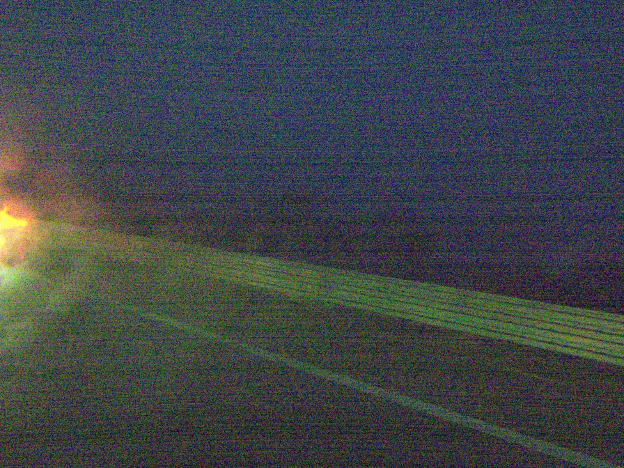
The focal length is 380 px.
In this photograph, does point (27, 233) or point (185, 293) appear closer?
point (185, 293)

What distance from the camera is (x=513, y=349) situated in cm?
757

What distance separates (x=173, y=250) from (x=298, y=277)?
177 inches

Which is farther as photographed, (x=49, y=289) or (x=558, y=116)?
(x=49, y=289)

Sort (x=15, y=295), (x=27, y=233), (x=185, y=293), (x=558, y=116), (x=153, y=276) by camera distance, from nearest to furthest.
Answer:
(x=558, y=116), (x=15, y=295), (x=185, y=293), (x=153, y=276), (x=27, y=233)

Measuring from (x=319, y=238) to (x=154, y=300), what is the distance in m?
52.5

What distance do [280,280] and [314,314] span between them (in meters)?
1.22

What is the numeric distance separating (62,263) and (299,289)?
8.52 metres

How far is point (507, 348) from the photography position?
7.39 m

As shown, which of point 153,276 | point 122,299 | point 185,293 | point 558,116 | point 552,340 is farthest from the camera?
point 153,276

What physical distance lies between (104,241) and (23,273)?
13.8 ft

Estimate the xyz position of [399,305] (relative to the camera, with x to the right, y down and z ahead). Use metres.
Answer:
(1.75, 1.37, 7.62)

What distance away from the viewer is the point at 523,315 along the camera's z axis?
6603 millimetres

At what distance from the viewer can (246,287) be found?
998 centimetres

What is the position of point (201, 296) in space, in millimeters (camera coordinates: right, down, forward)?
(-2806, 1540, 9730)

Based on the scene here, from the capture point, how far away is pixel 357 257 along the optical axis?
8242 millimetres

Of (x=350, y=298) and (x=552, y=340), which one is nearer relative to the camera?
(x=552, y=340)

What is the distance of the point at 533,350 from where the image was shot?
681 centimetres

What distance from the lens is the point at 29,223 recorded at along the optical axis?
16332 mm

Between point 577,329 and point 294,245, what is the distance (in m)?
47.7

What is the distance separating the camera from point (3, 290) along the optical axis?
23.3ft

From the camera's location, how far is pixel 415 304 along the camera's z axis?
749 cm

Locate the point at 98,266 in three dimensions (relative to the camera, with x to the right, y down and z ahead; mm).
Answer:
(-6971, 1046, 12474)
